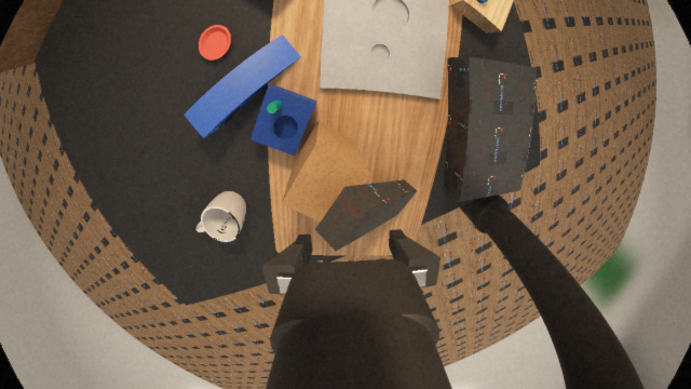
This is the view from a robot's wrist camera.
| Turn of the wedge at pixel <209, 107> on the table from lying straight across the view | 35° |
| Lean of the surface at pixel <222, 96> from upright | 70° |
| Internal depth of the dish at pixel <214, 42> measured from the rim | 8 mm |
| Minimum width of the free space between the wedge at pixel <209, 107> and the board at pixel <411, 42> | 28 mm |
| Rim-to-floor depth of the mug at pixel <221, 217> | 56 mm |
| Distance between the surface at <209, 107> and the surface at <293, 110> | 115 mm |
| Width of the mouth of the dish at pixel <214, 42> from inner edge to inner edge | 47 mm |
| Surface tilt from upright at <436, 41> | 90° |
